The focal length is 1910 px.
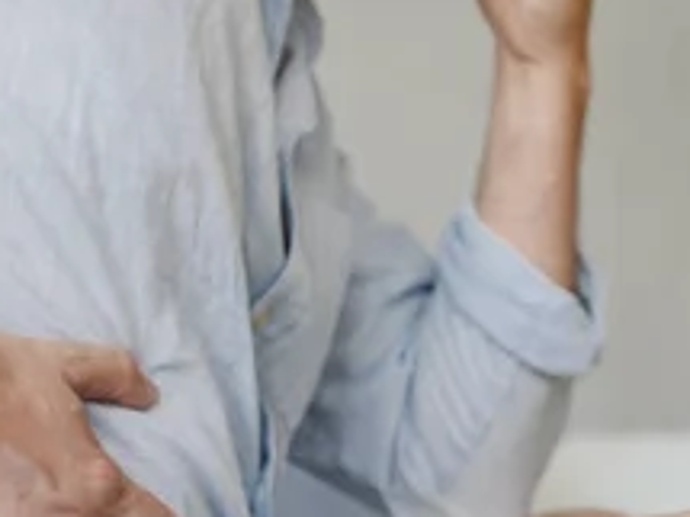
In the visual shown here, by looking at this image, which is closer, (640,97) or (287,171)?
(287,171)

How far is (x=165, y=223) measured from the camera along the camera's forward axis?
2.81ft

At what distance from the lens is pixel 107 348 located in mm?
811

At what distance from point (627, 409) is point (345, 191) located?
155 cm

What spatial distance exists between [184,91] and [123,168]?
0.05m

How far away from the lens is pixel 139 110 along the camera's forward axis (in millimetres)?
842

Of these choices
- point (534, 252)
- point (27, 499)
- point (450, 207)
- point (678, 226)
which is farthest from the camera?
point (678, 226)

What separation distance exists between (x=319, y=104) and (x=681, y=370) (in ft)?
6.02

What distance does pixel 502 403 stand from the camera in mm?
1229

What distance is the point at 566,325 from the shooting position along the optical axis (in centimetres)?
123

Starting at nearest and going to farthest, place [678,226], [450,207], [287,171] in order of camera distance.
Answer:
[287,171] < [450,207] < [678,226]

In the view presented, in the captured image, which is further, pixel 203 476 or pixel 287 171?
pixel 287 171

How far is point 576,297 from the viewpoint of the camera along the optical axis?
1.26 meters

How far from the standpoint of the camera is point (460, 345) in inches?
49.2

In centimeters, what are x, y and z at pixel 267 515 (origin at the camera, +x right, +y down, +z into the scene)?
(-4, 13, 95)

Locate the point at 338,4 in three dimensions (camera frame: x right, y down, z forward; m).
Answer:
(-0.01, -0.30, 2.27)

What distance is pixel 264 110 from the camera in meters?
0.95

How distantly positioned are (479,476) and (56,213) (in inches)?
20.2

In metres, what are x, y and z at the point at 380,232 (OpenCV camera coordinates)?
(0.02, -0.02, 1.34)

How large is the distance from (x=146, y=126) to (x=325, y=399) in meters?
0.49

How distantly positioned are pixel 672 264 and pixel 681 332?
10 centimetres

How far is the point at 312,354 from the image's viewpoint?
1.13 m
